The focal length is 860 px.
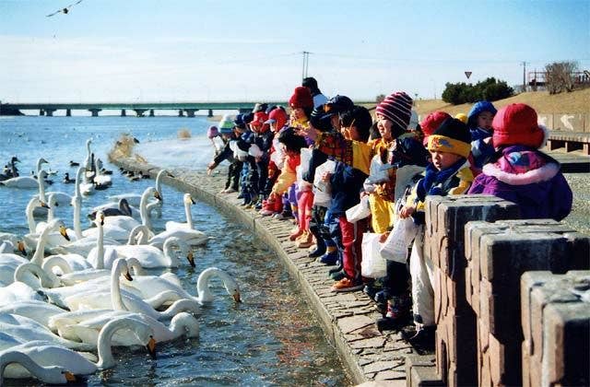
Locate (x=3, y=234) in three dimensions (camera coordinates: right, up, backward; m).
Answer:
(-3.97, -0.56, -11.62)

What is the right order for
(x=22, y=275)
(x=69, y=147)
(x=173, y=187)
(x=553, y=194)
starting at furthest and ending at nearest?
(x=69, y=147)
(x=173, y=187)
(x=22, y=275)
(x=553, y=194)

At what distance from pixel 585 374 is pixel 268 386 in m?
3.97

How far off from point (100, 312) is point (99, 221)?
3.06 meters

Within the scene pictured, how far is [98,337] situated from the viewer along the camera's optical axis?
700cm

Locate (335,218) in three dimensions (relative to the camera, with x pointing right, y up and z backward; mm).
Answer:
(365, -231, -7789)

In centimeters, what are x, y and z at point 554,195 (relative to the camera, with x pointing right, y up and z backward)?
(149, -1, -493)

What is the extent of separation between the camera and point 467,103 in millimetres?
43500

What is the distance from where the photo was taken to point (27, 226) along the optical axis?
15.6 metres

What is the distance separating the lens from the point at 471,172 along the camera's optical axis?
17.6 feet

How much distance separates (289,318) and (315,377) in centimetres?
177

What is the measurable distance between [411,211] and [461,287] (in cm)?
150

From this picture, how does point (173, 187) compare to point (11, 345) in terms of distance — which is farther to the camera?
point (173, 187)

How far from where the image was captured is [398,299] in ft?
20.0

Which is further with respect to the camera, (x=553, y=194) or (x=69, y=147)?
(x=69, y=147)

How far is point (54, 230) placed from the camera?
40.2 feet

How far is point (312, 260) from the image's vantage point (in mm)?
9234

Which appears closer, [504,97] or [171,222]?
[171,222]

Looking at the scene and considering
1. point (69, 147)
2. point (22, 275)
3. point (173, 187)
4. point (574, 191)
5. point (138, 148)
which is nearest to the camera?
point (22, 275)

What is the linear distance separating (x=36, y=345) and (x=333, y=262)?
3.43 meters

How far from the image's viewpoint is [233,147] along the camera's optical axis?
51.2 ft

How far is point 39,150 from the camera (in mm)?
50000

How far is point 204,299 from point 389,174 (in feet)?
9.94
